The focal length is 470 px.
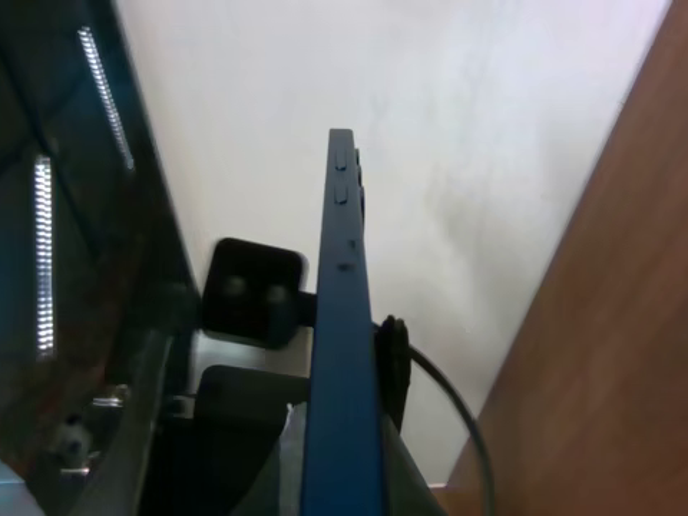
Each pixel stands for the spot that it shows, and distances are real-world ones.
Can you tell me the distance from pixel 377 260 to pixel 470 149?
0.150 meters

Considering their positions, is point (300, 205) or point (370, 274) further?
point (370, 274)

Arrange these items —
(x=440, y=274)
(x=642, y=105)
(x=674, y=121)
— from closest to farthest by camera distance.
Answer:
1. (x=674, y=121)
2. (x=642, y=105)
3. (x=440, y=274)

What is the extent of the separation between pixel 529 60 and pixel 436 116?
79 mm

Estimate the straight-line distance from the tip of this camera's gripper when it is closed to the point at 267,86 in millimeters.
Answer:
311

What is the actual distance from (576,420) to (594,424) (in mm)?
31

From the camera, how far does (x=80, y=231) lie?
2.364 m

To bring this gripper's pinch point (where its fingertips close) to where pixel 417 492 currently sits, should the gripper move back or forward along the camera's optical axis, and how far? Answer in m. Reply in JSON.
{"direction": "back", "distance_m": 0.036}

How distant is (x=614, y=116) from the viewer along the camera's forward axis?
0.383 metres

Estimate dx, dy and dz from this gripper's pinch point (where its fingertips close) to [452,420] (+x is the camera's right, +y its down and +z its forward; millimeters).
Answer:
(173, 228, 651)

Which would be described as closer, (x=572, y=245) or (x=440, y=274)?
(x=572, y=245)

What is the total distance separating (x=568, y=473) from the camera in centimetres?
46.9

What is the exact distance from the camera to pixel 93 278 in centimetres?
247.7

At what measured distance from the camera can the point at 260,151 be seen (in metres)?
0.391

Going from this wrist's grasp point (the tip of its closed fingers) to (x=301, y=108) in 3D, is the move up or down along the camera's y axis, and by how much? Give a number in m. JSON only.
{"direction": "up", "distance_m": 0.152}

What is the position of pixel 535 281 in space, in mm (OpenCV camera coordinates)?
(217, 27, 522)

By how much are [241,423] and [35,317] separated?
2484 mm

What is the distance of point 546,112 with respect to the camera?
37.6cm

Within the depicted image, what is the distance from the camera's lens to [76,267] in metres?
2.374

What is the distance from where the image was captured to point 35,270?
2169 mm

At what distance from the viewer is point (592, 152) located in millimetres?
406

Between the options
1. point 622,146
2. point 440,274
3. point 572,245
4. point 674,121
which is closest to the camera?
point 674,121

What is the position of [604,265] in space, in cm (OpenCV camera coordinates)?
(23.1, 0.7, 40.7)

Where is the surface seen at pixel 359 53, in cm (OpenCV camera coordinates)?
(1.1, -14.9, 33.8)

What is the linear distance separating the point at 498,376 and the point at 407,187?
36.7 cm

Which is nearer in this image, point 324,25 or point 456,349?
point 324,25

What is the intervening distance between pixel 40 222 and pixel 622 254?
7.907ft
